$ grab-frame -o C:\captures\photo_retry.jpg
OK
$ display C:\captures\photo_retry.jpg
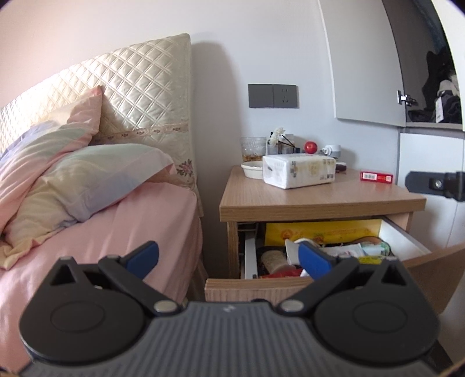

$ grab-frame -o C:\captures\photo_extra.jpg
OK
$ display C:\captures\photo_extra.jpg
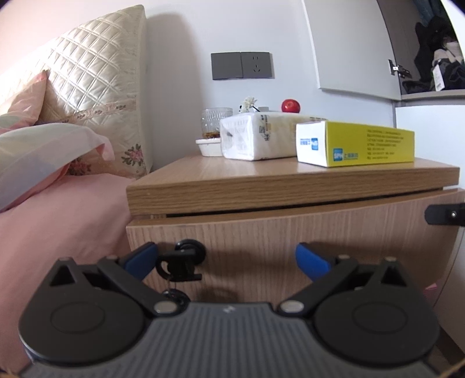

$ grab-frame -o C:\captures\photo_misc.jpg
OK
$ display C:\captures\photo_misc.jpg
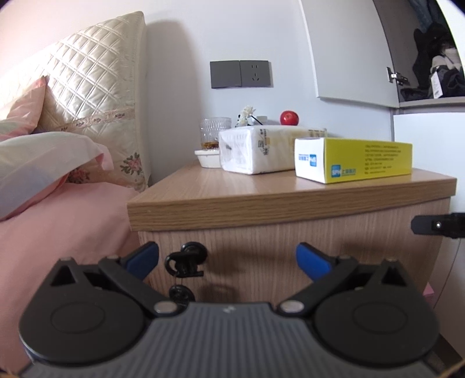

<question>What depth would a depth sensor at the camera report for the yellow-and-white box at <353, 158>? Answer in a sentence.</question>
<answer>It's 0.173 m away.</answer>
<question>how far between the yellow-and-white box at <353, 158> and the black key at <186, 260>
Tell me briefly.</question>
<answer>About 0.169 m.</answer>
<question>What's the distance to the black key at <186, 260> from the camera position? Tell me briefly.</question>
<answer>Around 0.157 m.</answer>
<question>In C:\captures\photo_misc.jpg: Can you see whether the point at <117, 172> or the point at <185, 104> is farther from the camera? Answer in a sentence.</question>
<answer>It's the point at <185, 104>.</answer>
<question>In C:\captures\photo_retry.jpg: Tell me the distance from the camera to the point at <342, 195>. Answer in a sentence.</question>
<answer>The point at <342, 195> sits about 0.328 m away.</answer>
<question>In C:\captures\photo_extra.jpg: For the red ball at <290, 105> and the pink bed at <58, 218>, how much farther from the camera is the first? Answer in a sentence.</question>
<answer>The gap is 0.108 m.</answer>
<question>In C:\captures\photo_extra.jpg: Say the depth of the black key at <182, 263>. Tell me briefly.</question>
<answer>Somewhere near 0.136 m.</answer>
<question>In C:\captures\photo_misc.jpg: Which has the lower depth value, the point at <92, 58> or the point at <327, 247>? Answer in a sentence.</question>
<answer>The closer one is the point at <327, 247>.</answer>
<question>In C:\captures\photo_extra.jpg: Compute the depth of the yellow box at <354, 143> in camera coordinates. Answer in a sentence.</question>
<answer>The yellow box at <354, 143> sits about 0.168 m away.</answer>
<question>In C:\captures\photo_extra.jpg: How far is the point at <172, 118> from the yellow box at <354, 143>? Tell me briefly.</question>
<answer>Looks like 0.501 m.</answer>
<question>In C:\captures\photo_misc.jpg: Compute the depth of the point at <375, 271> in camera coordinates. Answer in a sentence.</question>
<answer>It's about 0.072 m away.</answer>
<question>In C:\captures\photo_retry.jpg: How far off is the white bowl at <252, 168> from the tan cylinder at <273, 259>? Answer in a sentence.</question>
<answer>I get 0.217 m.</answer>
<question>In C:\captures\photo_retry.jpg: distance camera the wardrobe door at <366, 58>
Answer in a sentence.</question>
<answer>The depth is 0.572 m.</answer>
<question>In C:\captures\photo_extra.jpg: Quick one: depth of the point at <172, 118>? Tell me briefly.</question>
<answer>0.554 m, roughly.</answer>
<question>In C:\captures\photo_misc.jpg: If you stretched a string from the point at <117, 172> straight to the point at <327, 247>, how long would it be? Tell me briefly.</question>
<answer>Looks like 0.453 m.</answer>
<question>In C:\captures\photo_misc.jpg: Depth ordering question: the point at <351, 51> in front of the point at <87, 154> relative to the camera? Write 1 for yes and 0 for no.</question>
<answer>0</answer>
